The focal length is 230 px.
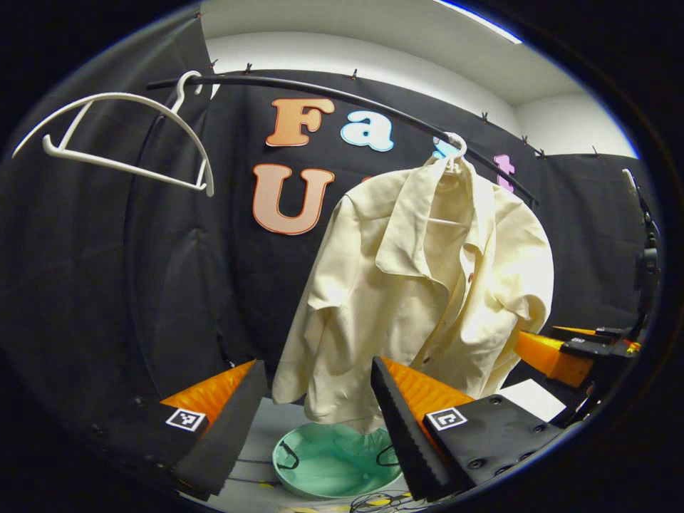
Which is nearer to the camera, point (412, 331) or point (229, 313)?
point (412, 331)

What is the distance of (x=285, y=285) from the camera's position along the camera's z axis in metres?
0.943

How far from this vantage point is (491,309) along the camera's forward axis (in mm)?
277

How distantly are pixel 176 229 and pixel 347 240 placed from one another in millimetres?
742

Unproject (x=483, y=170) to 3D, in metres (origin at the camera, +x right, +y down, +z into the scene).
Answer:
(0.704, -0.473, 0.886)

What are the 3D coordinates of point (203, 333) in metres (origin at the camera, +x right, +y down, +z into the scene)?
(-0.630, 0.407, 0.853)

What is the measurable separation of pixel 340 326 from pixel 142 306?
0.701 m

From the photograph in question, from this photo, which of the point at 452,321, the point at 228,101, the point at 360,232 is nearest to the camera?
the point at 452,321

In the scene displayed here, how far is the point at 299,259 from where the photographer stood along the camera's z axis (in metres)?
0.911

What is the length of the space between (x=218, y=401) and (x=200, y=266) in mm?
966

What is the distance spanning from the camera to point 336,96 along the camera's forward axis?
0.247m

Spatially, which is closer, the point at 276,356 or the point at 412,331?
the point at 412,331

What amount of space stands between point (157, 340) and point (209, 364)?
0.366 meters

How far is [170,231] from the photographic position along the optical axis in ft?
2.227

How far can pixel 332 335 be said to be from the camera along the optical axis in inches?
14.66

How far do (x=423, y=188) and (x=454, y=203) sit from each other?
6.9 centimetres

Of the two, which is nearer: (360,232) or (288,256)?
(360,232)

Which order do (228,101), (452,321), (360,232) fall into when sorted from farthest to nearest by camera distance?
(228,101), (360,232), (452,321)

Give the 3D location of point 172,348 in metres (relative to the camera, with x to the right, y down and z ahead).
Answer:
(-0.663, 0.421, 0.651)

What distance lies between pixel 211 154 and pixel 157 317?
2.539 feet

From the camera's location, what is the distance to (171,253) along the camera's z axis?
691 mm

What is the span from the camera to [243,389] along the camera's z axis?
0.093m

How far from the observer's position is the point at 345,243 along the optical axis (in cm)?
35.4
